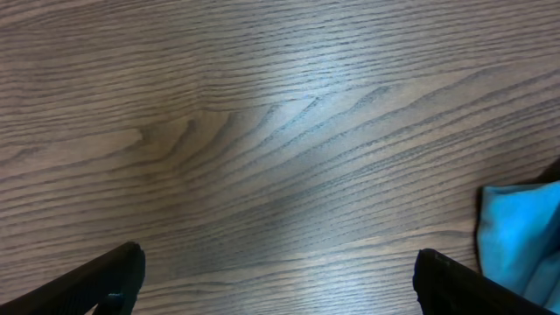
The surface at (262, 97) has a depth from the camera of 20.9 cm.
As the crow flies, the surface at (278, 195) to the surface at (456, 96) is 15.7 cm.
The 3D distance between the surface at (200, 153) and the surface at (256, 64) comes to 7.7 cm.
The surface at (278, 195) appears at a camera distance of 22.1 cm.
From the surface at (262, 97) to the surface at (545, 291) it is 27.1 cm.
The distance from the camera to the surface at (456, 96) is 21.8 cm.
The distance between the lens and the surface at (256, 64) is 20.5 cm.
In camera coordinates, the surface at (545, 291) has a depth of 22.5 cm.
